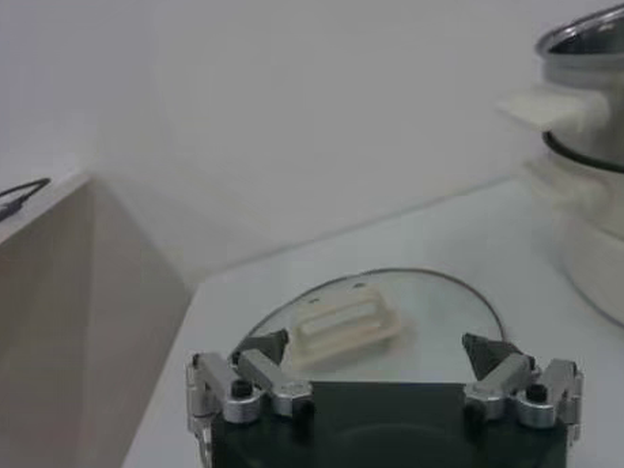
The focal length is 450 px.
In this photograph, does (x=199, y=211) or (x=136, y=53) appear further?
(x=199, y=211)

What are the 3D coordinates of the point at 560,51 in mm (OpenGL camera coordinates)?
(212, 156, -356)

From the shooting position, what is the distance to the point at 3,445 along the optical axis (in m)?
0.852

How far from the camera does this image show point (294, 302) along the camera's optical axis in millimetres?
541

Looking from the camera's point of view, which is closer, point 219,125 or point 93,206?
point 219,125

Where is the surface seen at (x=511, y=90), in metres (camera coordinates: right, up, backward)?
(0.272, 0.195, -0.579)

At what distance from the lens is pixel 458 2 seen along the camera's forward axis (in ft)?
1.759

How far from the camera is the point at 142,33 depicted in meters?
0.566

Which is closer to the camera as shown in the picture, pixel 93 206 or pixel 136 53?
pixel 136 53

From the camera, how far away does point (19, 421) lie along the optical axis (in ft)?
2.722

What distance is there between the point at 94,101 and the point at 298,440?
0.590 metres

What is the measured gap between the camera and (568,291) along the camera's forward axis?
39.6 centimetres

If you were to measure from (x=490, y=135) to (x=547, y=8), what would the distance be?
0.561 ft

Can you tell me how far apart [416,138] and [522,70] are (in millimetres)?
166

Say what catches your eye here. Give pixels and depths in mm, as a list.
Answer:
- cover (358, 319): 407 mm

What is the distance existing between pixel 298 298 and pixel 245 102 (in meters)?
0.265

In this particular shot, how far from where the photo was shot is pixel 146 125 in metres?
0.615

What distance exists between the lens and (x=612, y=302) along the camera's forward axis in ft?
1.103
